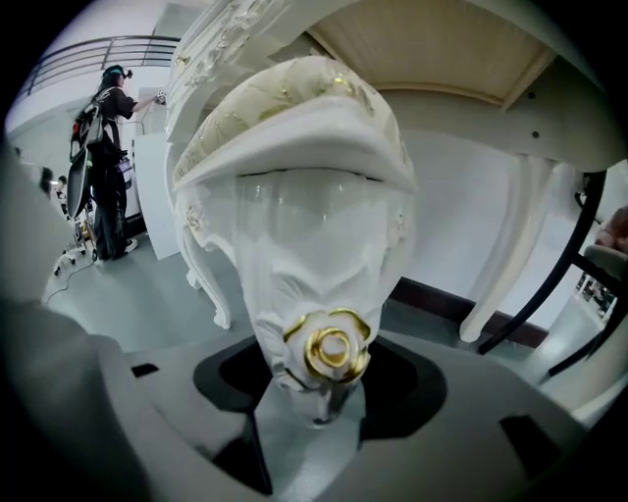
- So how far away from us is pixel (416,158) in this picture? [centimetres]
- 31.6 centimetres
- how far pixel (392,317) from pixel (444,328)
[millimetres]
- 188 millimetres
